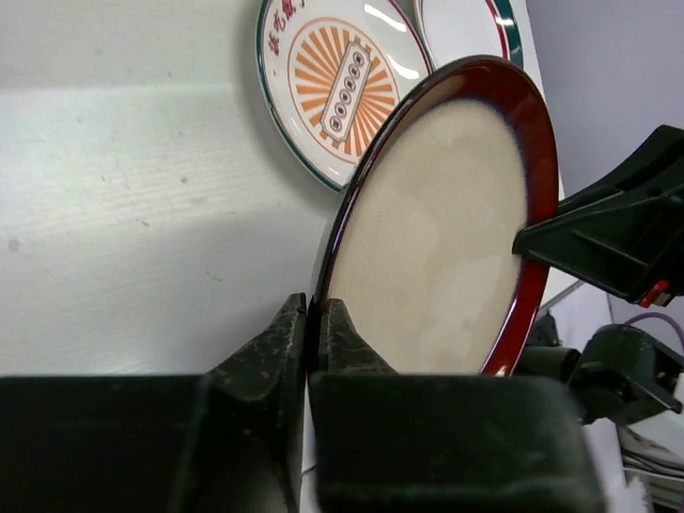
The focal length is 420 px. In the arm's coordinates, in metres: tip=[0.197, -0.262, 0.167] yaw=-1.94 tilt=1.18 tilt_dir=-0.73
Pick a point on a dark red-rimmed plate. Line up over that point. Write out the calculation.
Dark red-rimmed plate: pixel (487, 79)
Going straight down, the gripper lands at: (172, 315)
Error right in the image ~ 0.064 m
Error up in the image ~ 0.099 m
Image right, in the arm's axes = (cos(yaw), sin(yaw)) = (cos(-1.94), sin(-1.94)) = (-0.361, -0.933)
Image up, in the arm's axes = (-sin(yaw), cos(yaw)) = (0.933, -0.361)
Move = error right * image right + error up * image up = 0.064 * (-0.361, -0.933) + 0.099 * (0.933, -0.361) = (0.069, -0.095) m
Goal = tip + move = (0.197, -0.262) + (0.069, -0.095) = (0.266, -0.357) m
Distance to move = sqrt(0.069**2 + (-0.095)**2) = 0.117 m
Lined up already (within 0.02 m)? 0.117 >= 0.02, so no
